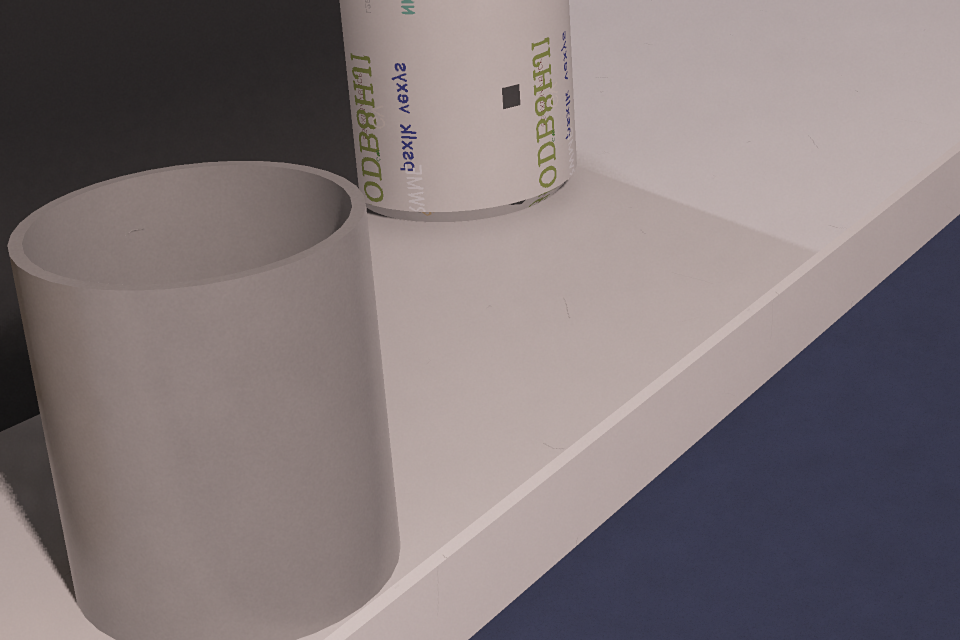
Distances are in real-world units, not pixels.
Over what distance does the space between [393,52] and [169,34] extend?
0.10 metres

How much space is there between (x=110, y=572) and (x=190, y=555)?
0.02 meters

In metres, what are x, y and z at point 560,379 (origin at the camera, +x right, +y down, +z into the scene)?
(0.022, 0.017, 0.480)

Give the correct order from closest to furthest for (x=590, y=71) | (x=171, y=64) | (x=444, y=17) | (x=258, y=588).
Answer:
(x=258, y=588)
(x=171, y=64)
(x=444, y=17)
(x=590, y=71)

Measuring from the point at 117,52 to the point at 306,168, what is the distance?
10.6 cm

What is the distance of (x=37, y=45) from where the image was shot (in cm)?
45.4

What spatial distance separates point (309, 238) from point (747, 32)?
442 millimetres

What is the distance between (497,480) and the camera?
0.43 m

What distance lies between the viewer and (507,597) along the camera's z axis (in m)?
0.43

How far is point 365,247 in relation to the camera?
366mm

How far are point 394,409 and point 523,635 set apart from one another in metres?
1.15

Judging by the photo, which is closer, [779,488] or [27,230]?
[27,230]

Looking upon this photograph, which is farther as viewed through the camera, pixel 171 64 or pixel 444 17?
pixel 444 17

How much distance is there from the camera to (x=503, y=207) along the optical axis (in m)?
0.59

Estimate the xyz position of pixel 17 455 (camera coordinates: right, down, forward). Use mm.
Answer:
(-124, 36, 460)

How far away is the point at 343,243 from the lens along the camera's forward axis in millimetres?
354

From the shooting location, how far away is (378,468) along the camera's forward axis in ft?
1.25

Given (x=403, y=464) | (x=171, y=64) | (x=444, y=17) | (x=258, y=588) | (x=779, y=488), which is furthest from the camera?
(x=779, y=488)

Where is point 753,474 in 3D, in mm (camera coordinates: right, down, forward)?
(289, 163, 1822)

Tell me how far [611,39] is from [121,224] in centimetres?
43.9

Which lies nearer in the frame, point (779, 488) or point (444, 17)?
point (444, 17)

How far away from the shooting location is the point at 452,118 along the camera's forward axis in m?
0.58

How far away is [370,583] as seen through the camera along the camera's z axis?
38.4 centimetres
